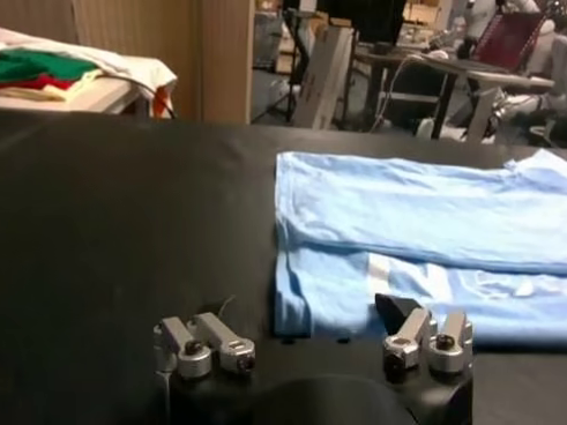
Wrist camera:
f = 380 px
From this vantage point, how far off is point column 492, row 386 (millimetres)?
203mm.

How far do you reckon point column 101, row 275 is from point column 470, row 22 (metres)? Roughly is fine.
2.92m.

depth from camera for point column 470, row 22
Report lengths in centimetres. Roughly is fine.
248cm.

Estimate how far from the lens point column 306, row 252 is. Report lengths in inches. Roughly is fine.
11in.

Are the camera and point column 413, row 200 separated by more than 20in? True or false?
False.

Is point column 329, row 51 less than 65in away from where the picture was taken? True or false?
False.

